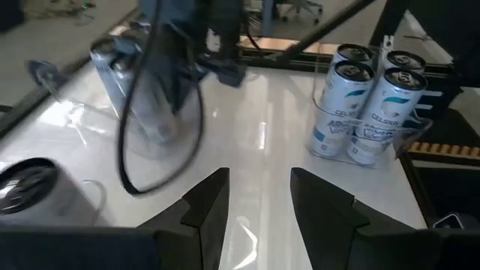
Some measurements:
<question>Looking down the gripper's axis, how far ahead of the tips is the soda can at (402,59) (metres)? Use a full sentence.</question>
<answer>Counting only the direction the gripper points, the soda can at (402,59) is ahead of the jaw tips by 0.284 meters.</answer>
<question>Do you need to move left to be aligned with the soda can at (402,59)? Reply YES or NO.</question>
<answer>NO</answer>
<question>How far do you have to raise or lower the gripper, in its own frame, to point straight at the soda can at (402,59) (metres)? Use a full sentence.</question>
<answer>In the eye-in-hand camera, the up/down gap between the gripper's aim and the soda can at (402,59) is 0.041 meters up.</answer>
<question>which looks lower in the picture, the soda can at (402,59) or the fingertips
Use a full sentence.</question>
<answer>The fingertips are lower in the picture.</answer>
